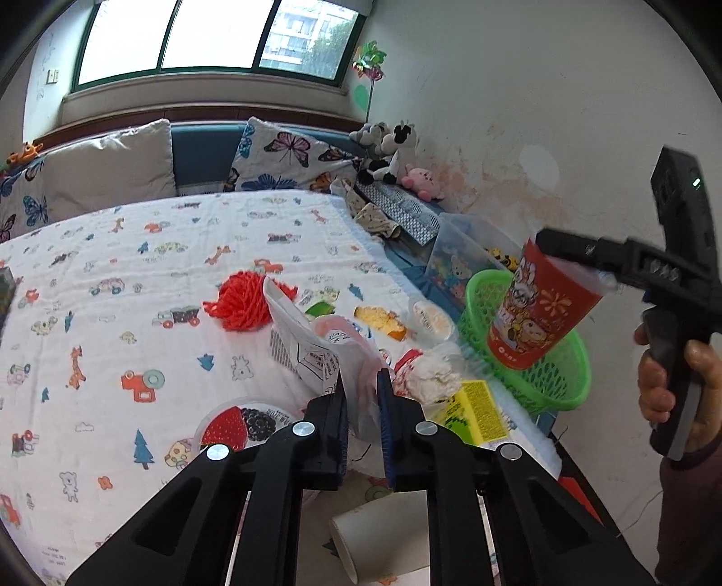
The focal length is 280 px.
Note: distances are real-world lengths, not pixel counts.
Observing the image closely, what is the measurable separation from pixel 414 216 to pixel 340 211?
2.180 feet

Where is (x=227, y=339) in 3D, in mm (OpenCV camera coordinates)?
(-129, 32, 249)

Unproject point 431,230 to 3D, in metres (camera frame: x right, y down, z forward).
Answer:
(0.283, -0.303, 1.049)

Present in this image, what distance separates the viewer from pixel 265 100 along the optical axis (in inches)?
54.12

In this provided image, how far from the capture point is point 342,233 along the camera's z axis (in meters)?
0.474

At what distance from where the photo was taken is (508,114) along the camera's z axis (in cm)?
83.0

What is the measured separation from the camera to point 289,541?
1.55 inches

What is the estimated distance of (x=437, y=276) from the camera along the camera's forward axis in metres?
1.009

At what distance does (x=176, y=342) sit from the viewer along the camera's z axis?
225 mm

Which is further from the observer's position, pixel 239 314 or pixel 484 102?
pixel 484 102

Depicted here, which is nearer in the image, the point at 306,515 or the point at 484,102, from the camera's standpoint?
the point at 306,515

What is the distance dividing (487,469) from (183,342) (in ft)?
0.866

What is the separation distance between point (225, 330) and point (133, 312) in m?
0.115

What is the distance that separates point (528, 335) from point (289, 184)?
3.677ft

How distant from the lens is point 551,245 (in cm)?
14.0

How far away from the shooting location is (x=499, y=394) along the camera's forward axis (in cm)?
29.4

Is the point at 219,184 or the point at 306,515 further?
the point at 219,184

